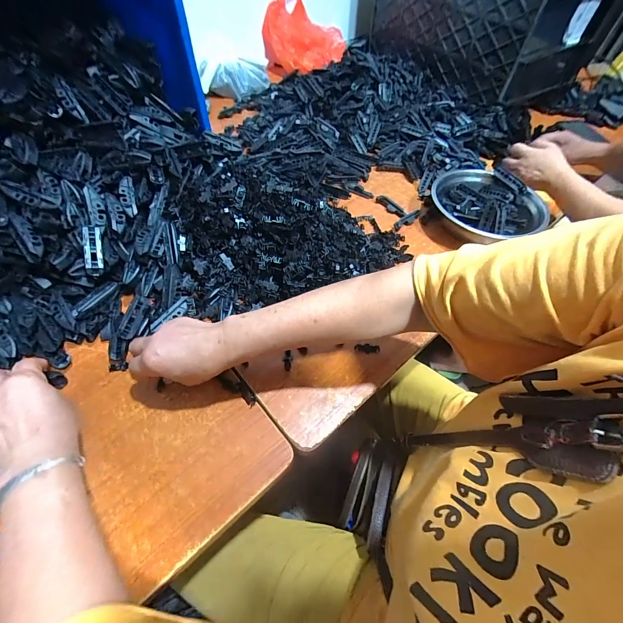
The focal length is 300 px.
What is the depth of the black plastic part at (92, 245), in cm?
41.8
